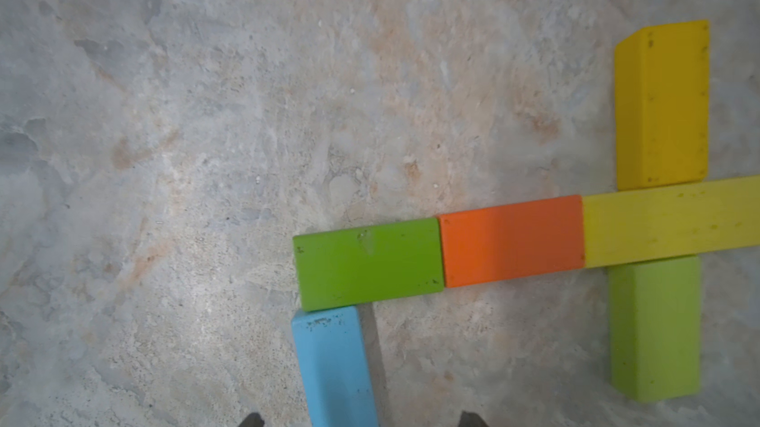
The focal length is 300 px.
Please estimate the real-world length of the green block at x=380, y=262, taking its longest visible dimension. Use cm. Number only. 6.1
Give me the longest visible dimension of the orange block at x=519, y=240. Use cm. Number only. 6.3
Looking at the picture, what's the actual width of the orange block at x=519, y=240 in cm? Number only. 3.0
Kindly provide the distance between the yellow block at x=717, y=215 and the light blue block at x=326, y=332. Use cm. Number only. 18.8
